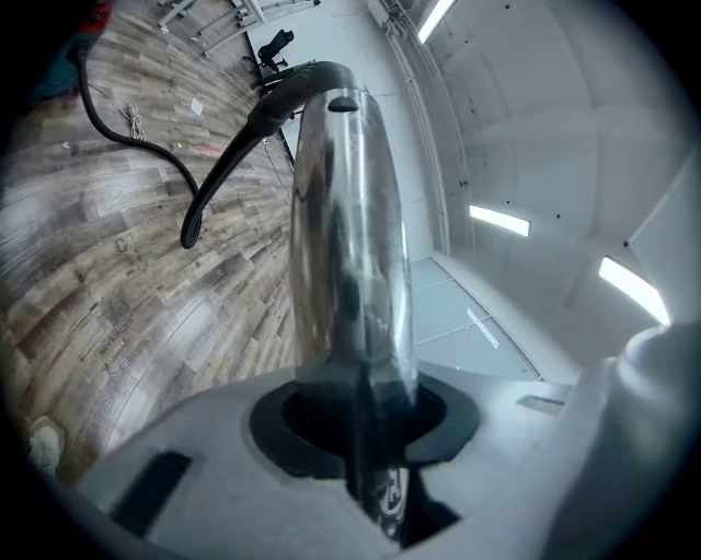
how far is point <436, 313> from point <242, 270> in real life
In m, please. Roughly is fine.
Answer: They're about 2.57 metres apart.
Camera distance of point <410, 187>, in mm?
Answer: Estimated at 3204 millimetres.
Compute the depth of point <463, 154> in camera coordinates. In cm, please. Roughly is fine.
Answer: About 208 centimetres from the camera.
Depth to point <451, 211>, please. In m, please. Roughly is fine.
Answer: Around 3.27 metres.
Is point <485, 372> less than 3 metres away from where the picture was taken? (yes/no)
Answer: yes
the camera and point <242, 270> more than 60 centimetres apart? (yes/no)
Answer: yes
